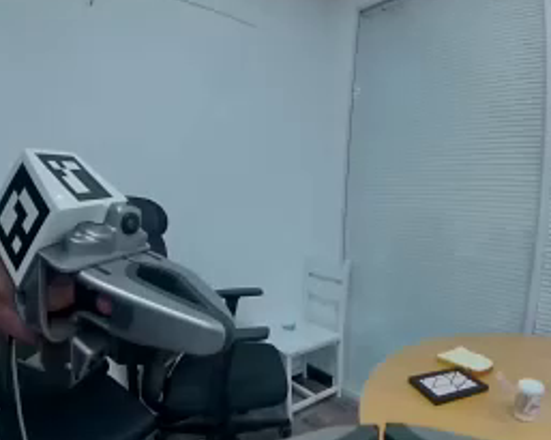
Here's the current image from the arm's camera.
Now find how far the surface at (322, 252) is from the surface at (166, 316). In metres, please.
Close to 1.817 m.

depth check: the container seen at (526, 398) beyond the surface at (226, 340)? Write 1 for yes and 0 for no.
1

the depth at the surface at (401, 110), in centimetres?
The depth is 157.3 cm.

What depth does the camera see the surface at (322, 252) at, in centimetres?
Estimated at 198.2 cm.

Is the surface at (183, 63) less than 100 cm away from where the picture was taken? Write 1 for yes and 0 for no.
0

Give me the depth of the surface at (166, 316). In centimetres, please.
The depth is 20.5 cm.

